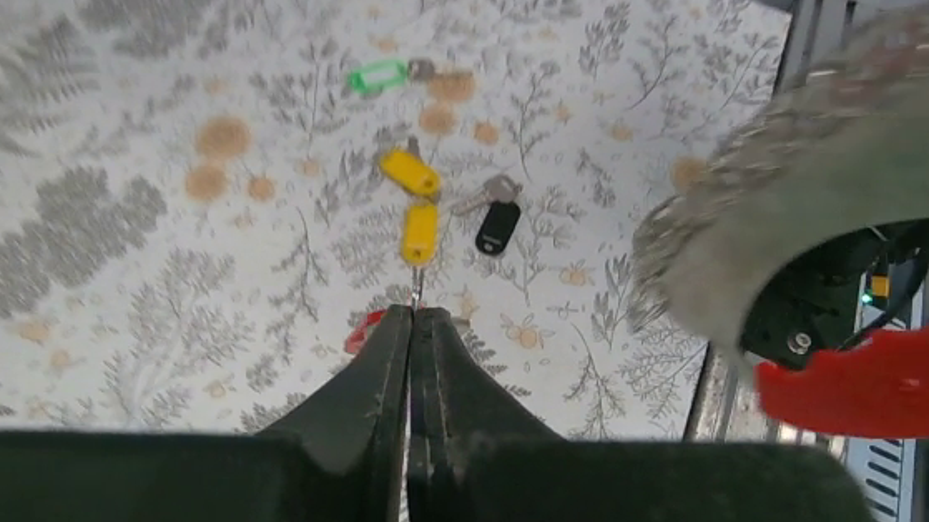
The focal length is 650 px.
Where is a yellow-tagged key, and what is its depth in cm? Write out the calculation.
Location: (407, 170)
Endpoints: (384, 154), (435, 191)
Size in pixels = sqrt((435 - 384)**2 + (191 - 154)**2) = 63 px
Real size ~ 4.7 cm
Distance from the camera = focal length * real size / size in pixels = 650 * 4.7 / 63 = 48.5 cm
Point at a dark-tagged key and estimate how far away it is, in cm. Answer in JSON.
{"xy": [499, 223], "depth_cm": 45.1}
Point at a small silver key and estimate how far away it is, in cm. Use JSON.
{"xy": [499, 190], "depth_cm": 47.0}
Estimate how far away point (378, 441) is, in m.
0.073
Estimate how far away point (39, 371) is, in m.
0.377
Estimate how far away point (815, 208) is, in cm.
15.7
